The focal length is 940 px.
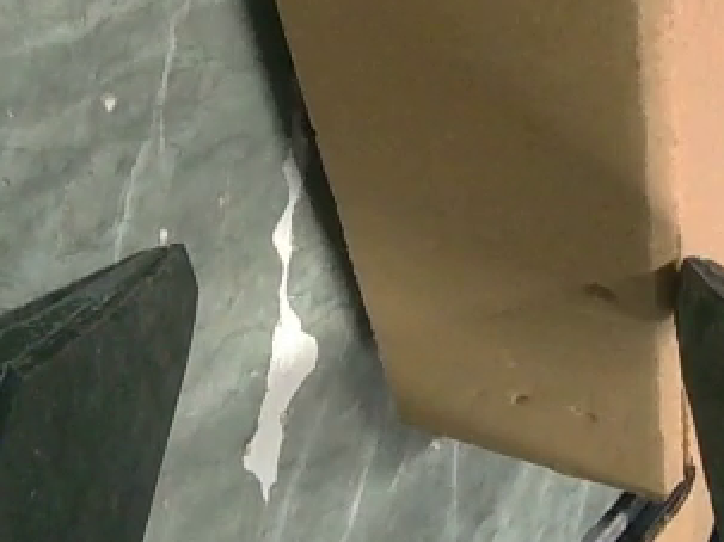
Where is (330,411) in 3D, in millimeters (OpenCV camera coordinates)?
(-6, 30, 207)

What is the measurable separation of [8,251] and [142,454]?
0.034m

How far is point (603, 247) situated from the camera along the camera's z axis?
15.0cm

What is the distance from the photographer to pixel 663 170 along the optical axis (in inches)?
5.42

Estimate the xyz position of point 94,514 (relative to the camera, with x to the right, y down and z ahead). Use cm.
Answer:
(-3.2, 2.9, 12.0)

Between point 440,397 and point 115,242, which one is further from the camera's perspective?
point 440,397

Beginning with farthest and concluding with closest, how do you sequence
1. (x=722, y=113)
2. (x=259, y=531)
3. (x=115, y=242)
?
(x=259, y=531) > (x=722, y=113) > (x=115, y=242)

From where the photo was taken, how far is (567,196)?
14.7cm

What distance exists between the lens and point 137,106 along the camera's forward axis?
0.142 m

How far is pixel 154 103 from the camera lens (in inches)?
5.70

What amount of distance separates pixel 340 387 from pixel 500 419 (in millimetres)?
36

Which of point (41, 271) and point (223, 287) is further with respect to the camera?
point (223, 287)

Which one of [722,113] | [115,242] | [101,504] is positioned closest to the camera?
[101,504]

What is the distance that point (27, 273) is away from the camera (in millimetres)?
134

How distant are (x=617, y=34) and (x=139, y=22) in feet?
0.228

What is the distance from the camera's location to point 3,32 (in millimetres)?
121

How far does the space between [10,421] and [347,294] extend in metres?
0.113

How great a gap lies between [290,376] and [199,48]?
0.071 metres

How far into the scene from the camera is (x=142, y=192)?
14.7 cm

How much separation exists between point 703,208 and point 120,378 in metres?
0.102

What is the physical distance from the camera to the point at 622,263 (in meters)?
0.151

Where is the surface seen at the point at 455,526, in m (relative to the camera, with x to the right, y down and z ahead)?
(0.027, 0.073, 0.276)

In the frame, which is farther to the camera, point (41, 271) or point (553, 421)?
point (553, 421)
